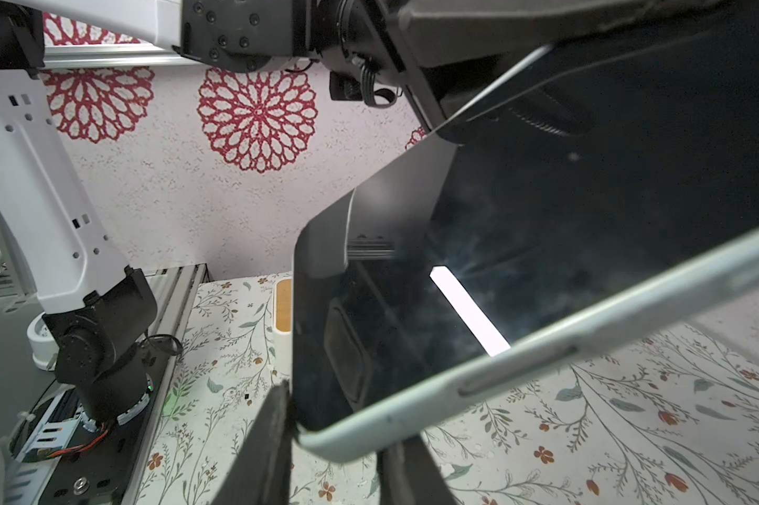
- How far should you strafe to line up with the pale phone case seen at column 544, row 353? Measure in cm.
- 3.5 cm right
